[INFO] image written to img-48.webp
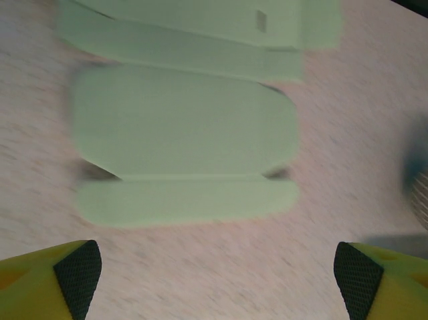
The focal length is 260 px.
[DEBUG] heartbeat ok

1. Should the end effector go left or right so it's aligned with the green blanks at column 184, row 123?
Left.
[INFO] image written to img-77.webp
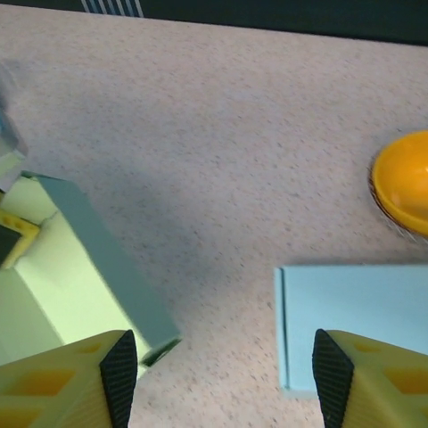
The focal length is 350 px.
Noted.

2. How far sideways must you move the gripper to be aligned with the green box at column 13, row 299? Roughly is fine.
Left: 17cm.
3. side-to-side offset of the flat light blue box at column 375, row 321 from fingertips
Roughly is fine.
Right: 12cm.
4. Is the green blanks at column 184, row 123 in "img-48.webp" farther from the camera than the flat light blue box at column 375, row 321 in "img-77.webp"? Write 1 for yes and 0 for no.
0
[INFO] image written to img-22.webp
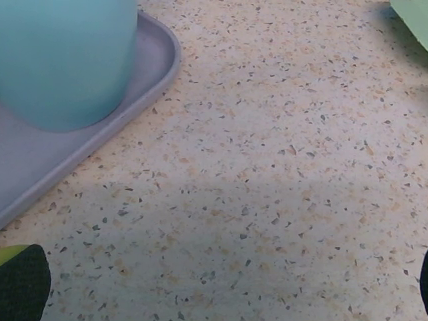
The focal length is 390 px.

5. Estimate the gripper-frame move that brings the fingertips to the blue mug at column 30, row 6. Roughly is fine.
Left: 6cm, up: 5cm, forward: 6cm.
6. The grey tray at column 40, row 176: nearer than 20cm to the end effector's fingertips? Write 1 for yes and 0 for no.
1
